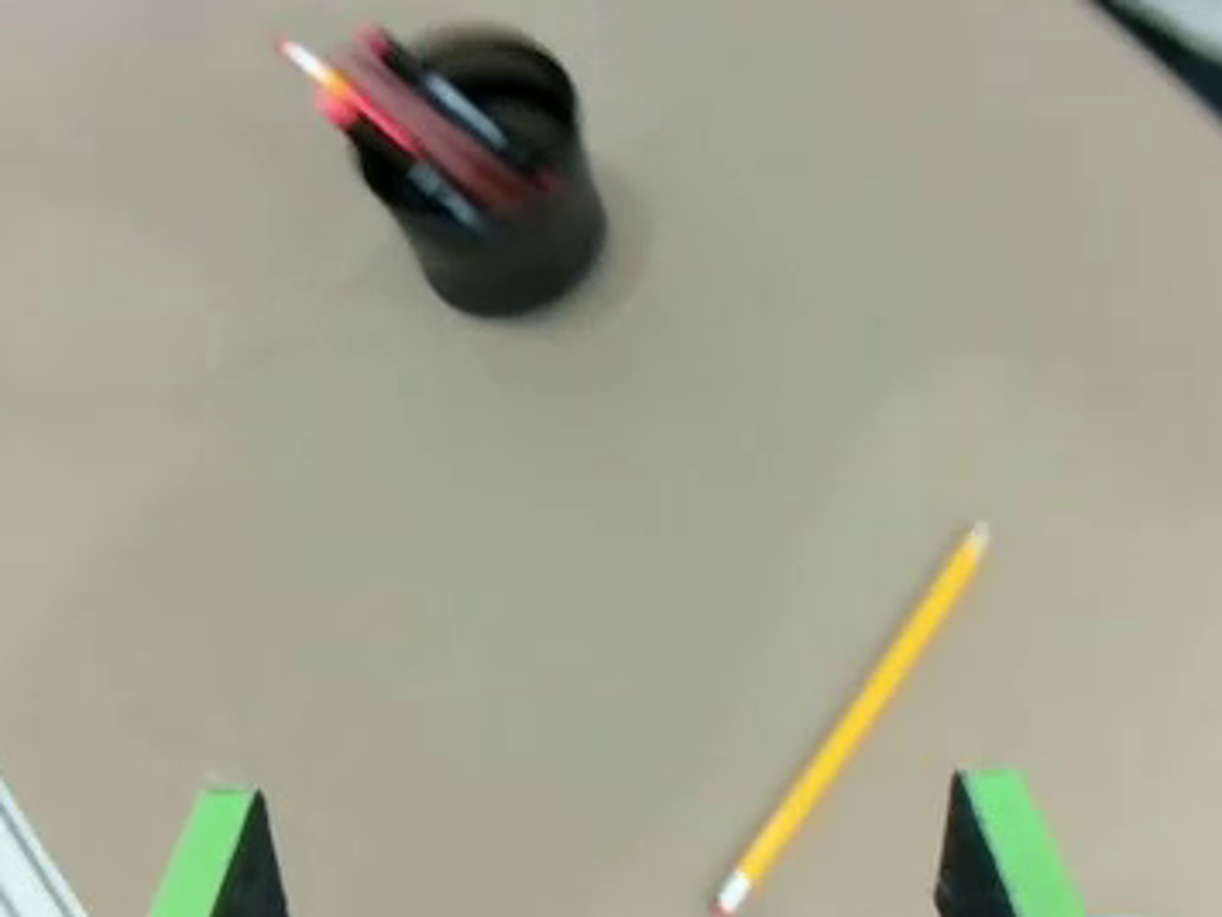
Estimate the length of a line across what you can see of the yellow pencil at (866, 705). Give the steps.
Actual span ≈ 17.8 cm
Edges: (721, 914), (987, 531)
Apparent span = √((987 − 721)² + (914 − 531)²) = 466 px
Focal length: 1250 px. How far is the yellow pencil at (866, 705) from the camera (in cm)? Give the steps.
Depth = focal length × actual span ÷ apparent span = 1250 × 17.8 ÷ 466 = 47.7 cm
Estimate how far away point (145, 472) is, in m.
0.518
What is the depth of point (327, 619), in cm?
49.3
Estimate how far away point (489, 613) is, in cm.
48.6
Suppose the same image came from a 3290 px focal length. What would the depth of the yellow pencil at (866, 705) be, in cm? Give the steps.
Depth = focal length × actual span ÷ apparent span = 3290 × 17.8 ÷ 466 = 125.7 cm
